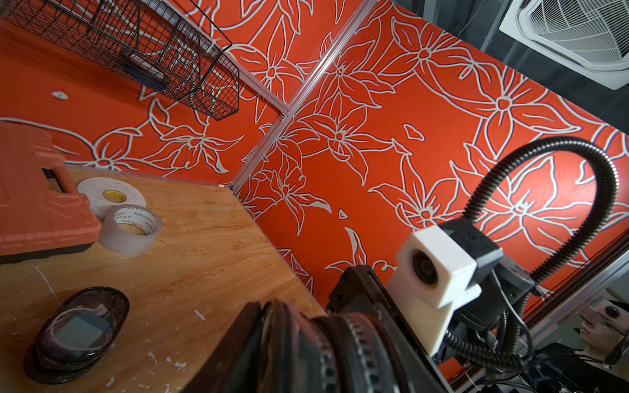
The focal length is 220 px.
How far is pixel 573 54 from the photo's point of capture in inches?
66.54

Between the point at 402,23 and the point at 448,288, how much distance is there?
95.4cm

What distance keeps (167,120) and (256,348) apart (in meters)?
0.713

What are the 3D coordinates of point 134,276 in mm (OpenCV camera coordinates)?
(-345, 151, 412)

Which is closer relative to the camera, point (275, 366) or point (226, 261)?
point (275, 366)

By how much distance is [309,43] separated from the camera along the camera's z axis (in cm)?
78.5

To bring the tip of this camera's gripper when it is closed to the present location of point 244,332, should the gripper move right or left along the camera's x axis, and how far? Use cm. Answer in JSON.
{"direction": "left", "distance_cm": 2.6}

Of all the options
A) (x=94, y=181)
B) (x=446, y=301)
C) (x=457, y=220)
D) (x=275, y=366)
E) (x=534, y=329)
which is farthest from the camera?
(x=534, y=329)

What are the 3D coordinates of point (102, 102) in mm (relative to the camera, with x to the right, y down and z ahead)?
(-481, -183, 489)

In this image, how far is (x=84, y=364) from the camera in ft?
0.886

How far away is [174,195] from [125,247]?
0.256 meters

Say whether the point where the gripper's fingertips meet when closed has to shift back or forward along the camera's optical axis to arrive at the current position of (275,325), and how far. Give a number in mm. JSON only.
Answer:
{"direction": "back", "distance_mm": 25}

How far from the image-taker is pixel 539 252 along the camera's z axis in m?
0.615

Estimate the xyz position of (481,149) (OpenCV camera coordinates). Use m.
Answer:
(0.506, -0.118, 0.684)

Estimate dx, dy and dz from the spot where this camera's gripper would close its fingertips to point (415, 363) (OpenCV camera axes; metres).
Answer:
(0.029, -0.003, -0.031)

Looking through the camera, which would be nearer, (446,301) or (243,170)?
(446,301)

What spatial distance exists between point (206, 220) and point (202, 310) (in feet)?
0.924

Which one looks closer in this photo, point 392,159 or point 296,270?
point 392,159

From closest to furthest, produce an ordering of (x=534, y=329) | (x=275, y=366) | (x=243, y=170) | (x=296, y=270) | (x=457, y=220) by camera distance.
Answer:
(x=275, y=366) < (x=457, y=220) < (x=534, y=329) < (x=296, y=270) < (x=243, y=170)

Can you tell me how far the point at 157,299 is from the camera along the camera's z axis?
0.410m

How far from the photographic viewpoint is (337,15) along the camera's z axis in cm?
79.0

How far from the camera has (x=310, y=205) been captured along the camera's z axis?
883mm

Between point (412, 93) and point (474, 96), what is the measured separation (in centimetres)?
18.5

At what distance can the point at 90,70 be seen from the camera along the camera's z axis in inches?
17.49

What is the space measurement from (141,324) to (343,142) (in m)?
0.732

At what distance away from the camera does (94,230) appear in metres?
0.369

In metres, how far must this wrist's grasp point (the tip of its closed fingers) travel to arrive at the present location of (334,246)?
0.758
